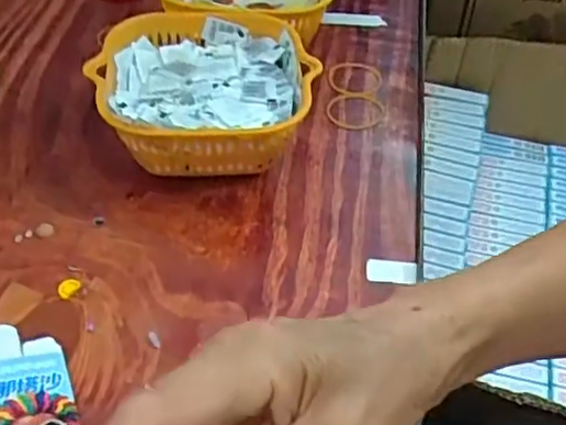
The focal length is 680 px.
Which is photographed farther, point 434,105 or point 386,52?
point 434,105

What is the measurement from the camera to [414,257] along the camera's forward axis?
42.8cm

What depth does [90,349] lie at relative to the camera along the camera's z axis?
0.374 m

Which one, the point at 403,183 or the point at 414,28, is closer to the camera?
the point at 403,183

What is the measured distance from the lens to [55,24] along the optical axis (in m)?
0.590

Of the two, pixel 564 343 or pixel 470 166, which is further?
pixel 470 166

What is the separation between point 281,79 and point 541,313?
26.4cm

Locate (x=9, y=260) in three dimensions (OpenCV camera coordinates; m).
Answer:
(-0.164, 0.029, 0.416)

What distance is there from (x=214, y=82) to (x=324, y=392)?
29.9 cm

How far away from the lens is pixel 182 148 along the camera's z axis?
1.389 feet

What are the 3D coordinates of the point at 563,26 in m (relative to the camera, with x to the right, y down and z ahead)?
(0.342, -0.226, 0.812)

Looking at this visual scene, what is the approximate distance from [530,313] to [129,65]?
0.335 meters

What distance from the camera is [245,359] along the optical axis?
0.217 m

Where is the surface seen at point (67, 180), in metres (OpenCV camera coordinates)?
(-0.144, -0.021, 0.464)

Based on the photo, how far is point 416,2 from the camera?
25.04 inches

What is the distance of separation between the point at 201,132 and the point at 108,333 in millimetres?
128

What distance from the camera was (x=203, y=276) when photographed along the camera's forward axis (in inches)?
16.23

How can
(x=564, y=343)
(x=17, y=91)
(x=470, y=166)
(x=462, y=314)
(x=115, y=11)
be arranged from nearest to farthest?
(x=462, y=314) → (x=564, y=343) → (x=17, y=91) → (x=115, y=11) → (x=470, y=166)

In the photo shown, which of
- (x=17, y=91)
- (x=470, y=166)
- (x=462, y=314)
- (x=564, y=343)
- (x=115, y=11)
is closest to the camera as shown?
(x=462, y=314)

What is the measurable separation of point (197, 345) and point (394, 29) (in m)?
0.368

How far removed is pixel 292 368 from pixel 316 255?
214 mm

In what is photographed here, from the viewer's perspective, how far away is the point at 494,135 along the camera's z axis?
85.5 cm

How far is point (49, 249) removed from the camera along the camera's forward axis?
42.2 cm
